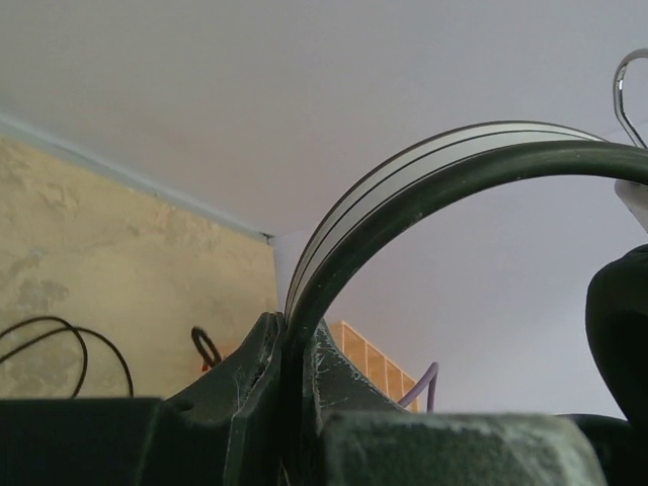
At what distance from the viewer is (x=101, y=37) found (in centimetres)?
44.7

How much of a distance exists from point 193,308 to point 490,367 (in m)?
0.549

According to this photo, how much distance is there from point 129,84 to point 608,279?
532 millimetres

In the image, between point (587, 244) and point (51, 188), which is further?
point (587, 244)

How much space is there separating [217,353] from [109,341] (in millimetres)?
209

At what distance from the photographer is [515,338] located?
0.798m

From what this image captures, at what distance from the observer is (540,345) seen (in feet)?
2.551

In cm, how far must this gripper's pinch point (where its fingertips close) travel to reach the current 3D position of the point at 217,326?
67.8

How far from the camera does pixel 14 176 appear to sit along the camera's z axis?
1.724ft

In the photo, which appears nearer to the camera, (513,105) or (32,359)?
(32,359)

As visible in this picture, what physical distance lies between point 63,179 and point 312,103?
35.5 centimetres

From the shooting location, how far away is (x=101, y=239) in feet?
2.019

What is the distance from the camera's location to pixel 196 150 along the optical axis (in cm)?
66.7

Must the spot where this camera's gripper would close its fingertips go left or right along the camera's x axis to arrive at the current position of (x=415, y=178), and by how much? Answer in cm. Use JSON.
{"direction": "right", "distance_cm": 3.1}

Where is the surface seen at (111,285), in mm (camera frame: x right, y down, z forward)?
(-302, 60, 612)

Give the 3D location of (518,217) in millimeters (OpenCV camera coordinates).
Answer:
(377, -50, 845)

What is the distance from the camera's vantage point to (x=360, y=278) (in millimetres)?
957

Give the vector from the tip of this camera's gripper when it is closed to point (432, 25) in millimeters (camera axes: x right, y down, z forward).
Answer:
(133, -273, 347)

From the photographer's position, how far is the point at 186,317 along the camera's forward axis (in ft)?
2.386

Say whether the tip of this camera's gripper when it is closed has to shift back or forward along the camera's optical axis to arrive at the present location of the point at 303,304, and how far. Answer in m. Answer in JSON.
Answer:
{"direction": "back", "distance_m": 0.044}

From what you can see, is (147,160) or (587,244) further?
(587,244)

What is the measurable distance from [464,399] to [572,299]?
0.267m

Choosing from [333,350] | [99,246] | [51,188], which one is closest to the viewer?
[333,350]

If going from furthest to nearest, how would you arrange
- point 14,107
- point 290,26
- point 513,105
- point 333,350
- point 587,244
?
1. point 587,244
2. point 513,105
3. point 14,107
4. point 290,26
5. point 333,350

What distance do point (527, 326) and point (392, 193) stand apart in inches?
31.19

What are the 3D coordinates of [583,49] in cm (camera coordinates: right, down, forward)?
(33.9, -25.3, 56.8)

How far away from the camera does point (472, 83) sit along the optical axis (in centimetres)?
60.4
